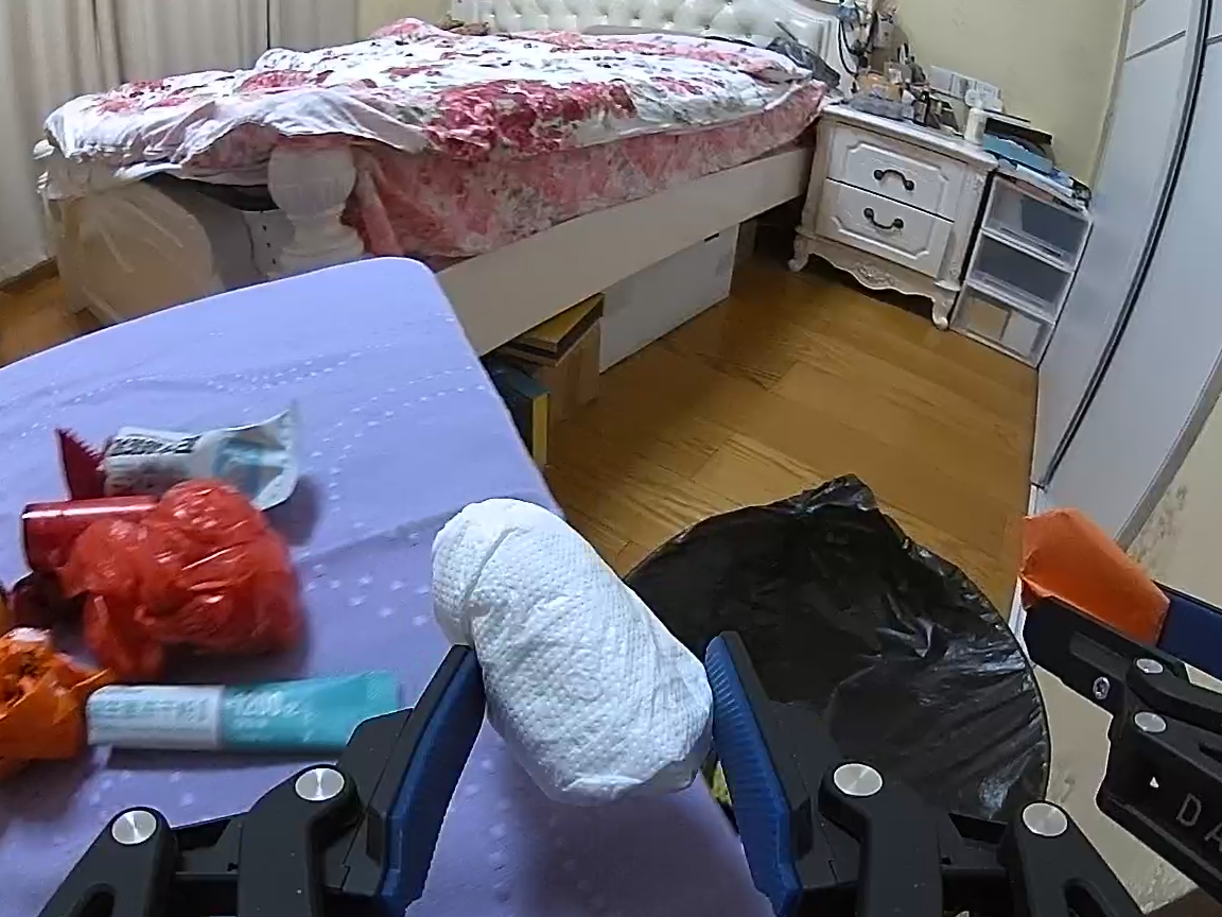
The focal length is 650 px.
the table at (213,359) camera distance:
29.0 cm.
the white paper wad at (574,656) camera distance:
10.3 cm.
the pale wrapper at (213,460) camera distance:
19.9 cm.
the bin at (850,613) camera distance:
40.1 cm.
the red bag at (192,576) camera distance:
14.6 cm.
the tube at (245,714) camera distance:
14.6 cm.
